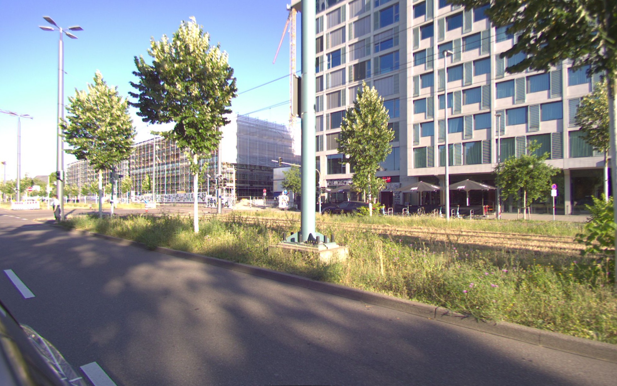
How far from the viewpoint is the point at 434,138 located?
36520 millimetres

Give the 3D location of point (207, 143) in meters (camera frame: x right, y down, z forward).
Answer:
(-3.13, -1.51, 10.39)

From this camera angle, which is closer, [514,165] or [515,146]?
[514,165]

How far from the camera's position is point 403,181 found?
41.1m

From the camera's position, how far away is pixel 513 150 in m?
31.8

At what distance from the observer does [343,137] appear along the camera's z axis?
157ft

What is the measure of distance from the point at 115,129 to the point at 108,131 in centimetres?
34

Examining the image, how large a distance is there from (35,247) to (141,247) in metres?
3.98

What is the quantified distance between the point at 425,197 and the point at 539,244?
31.9 m

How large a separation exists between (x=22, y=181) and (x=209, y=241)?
61.7 metres

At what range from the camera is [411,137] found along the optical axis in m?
38.4

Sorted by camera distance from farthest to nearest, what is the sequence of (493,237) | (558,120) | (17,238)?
(558,120) > (17,238) > (493,237)

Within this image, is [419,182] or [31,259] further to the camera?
[419,182]

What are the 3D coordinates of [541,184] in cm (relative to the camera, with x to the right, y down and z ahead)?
(1794, -56, 2422)

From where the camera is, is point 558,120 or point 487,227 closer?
point 487,227

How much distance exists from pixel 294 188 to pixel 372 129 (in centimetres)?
3185

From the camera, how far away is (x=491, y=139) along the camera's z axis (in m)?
32.8

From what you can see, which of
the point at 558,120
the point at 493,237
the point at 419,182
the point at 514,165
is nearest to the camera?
the point at 493,237

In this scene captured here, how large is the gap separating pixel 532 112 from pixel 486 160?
578 cm

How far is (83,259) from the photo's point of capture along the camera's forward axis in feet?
26.0

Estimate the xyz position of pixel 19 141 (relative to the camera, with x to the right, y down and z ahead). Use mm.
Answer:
(-37467, -6508, 42256)

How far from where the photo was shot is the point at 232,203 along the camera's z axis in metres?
57.1

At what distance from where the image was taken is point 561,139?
2916cm
